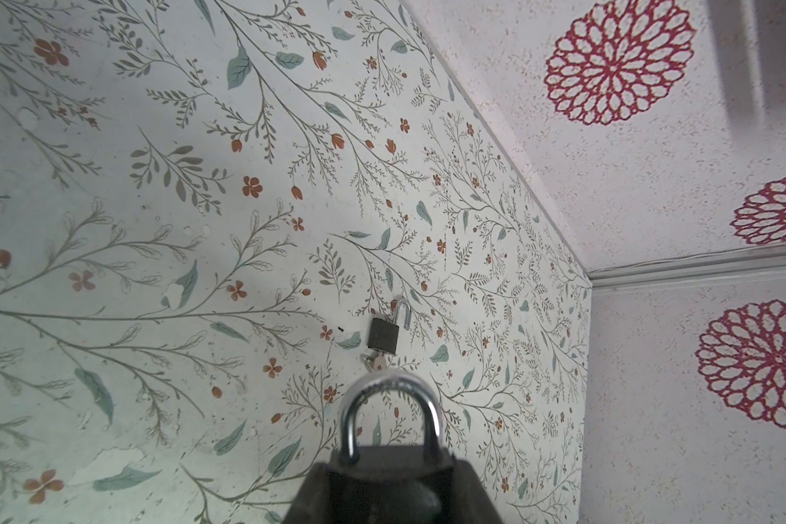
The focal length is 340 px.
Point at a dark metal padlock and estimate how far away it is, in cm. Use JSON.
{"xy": [389, 482], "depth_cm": 8.3}
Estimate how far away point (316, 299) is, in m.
0.305
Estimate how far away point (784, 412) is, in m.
0.543
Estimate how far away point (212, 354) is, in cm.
24.3
